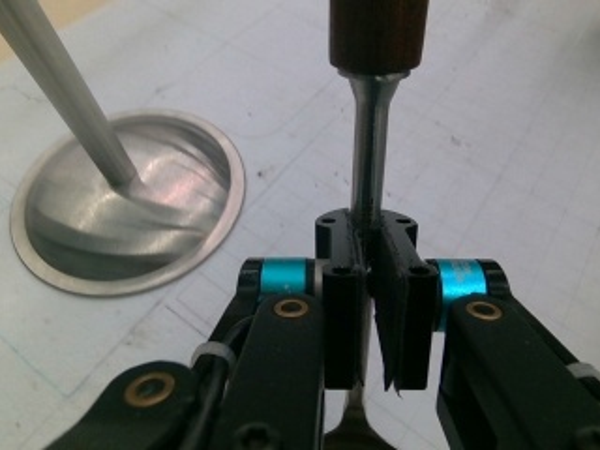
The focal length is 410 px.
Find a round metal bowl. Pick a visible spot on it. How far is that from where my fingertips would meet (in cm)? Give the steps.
Where the fingertips would meet: at (359, 248), depth ≈ 11.2 cm
Round metal bowl: at (107, 240), depth ≈ 24.4 cm
Ahead = object depth - fingertip depth = 24.4 - 11.2 = 13.2 cm
Right of the fingertips ≈ -13.9 cm
Down from the fingertips ≈ 0.4 cm
Total distance = √(ahead² + right² + down²) = √(13.2² + (-13.9)² + 0.4²) = 19.2 cm
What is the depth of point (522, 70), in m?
0.352
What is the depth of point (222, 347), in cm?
6.7
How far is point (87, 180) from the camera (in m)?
0.260
